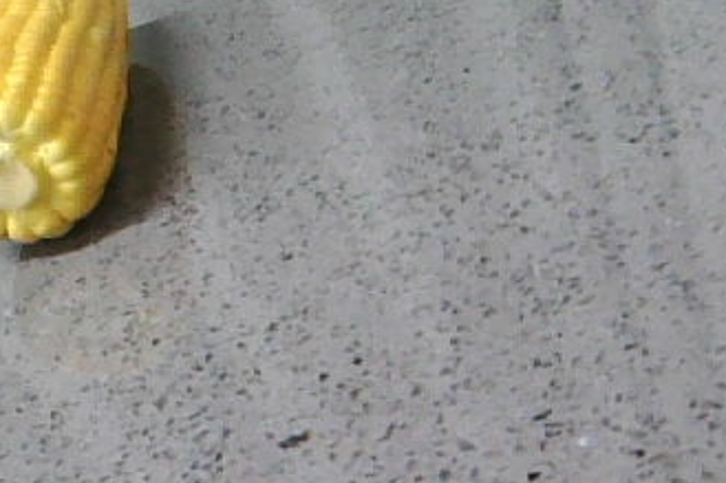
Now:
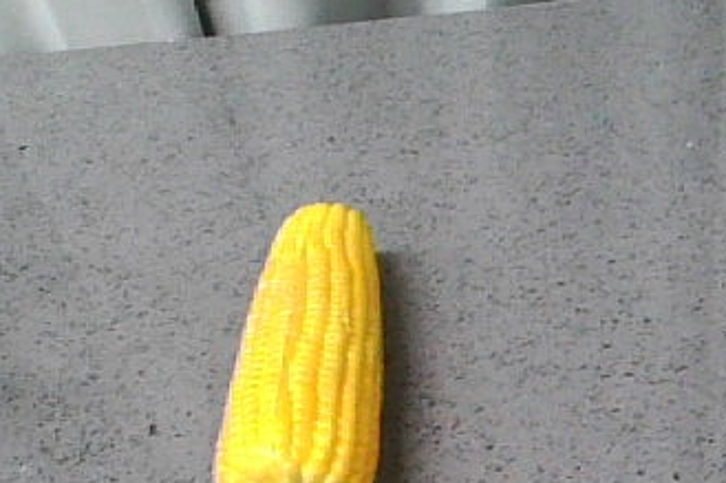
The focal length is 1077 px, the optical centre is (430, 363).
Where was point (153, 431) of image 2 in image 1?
out of view
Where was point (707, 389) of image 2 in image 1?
[497, 1]
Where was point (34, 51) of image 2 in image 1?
out of view
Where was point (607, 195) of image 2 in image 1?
out of view
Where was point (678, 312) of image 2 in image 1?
out of view
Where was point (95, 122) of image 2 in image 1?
out of view
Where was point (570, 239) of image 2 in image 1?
out of view
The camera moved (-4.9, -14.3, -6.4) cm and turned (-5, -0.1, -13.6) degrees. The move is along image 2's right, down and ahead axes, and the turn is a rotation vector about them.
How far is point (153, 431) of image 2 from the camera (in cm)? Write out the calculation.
Same point in image 1: out of view, so can't triangulate
Depth ≈ 41.1 cm
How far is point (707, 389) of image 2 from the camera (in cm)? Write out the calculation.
Same point in image 1: (497, 1)
Lens distortion: small
Corrected for the turn = (497, 1) rotated by (5, 0.1, 13.6) degrees = (599, -79)
Shift in y = -79 - 389 = -468 px
Pixels from centre = -79 - 363 = -442 px
Depth = (focal length · move down - pixels from centre · move ahead) / shift = (1077 · (-14.3) - (-442) · (-6.4)) / (-468) = (-15401.1 - 2828.8) / (-468) = -18229.9 / (-468) = 39.0 cm
